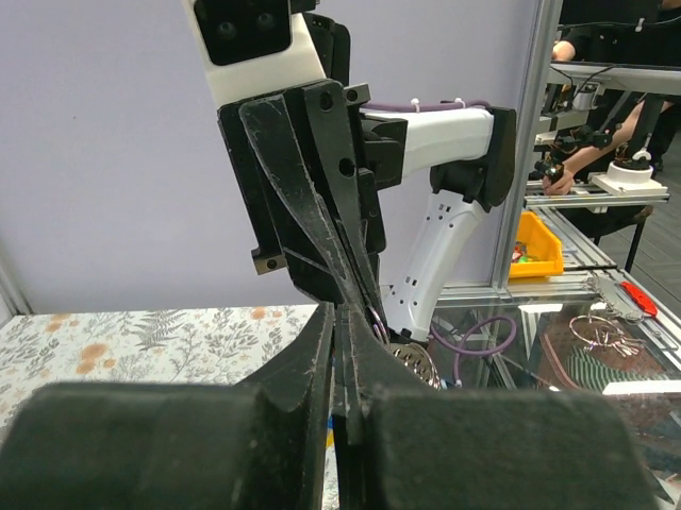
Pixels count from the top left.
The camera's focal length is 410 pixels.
How far is the spot at pixel (146,251) from me, looking through this camera?
A: 21.1 cm
B: 42.0 cm
C: 166.0 cm
D: 83.5 cm
D
The spot at pixel (289,363) — depth?
A: 8.8 cm
B: 5.5 cm
A
If I drew a straight line from the spot at pixel (588,168) to the spot at pixel (462,324), how long would it be?
A: 42.6 cm
B: 88.1 cm
B
Depth estimate for the spot at pixel (462,324), please.
A: 78.8 cm
B: 38.5 cm
A
